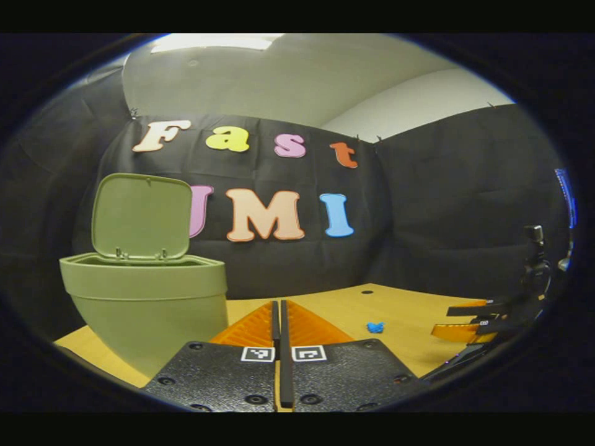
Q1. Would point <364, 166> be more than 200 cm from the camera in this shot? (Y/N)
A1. N

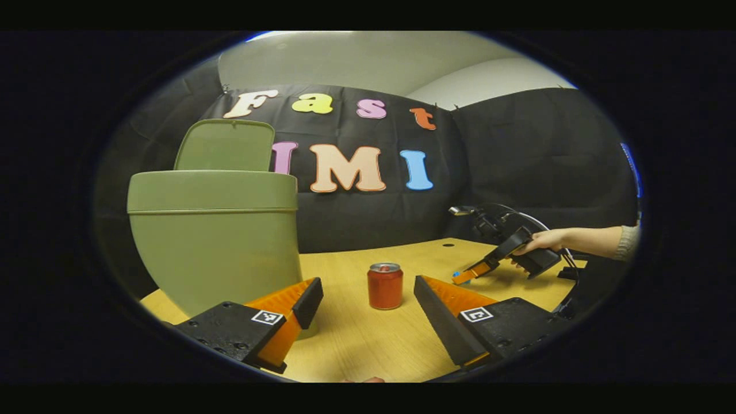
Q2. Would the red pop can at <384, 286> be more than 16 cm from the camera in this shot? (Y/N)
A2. Y

